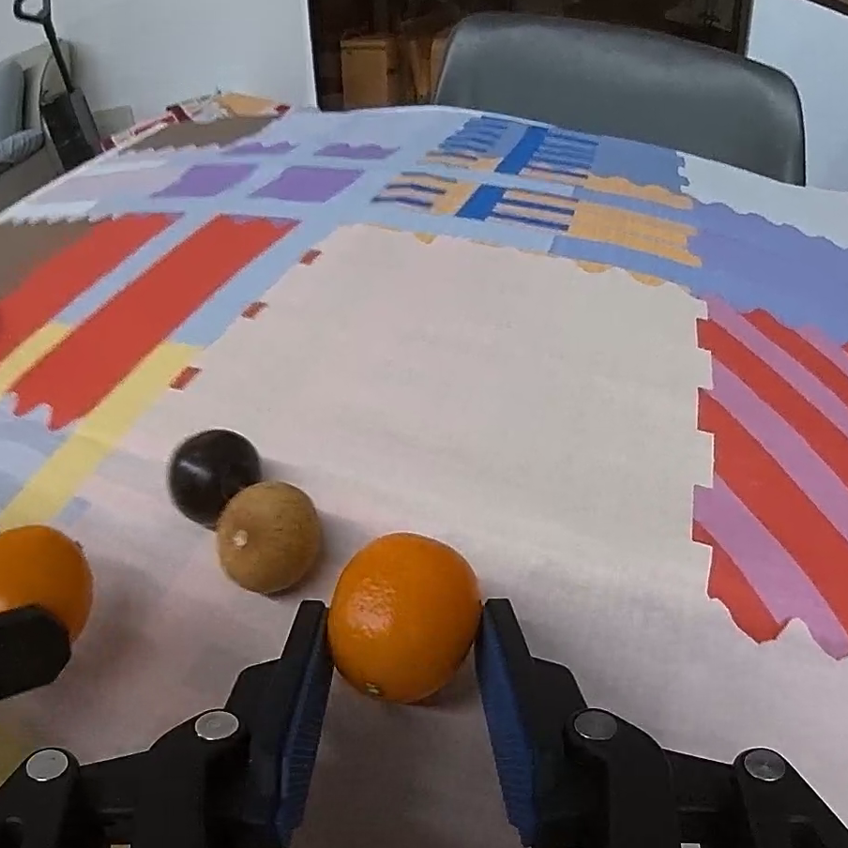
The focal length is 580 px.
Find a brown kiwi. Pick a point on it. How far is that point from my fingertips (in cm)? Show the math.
Where the fingertips would meet: at (409, 621), depth ≈ 12.9 cm
Brown kiwi: at (266, 528), depth ≈ 13.3 cm
Ahead = object depth - fingertip depth = 13.3 - 12.9 = 0.4 cm
Right of the fingertips ≈ -3.3 cm
Down from the fingertips ≈ -2.1 cm
Straight-line distance = sqrt(ahead^2 + right^2 + down^2) = sqrt(0.4^2 + (-3.3)^2 + (-2.1)^2) = 3.9 cm
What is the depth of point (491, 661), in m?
0.101
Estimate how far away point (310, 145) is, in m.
0.407
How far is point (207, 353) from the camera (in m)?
0.219
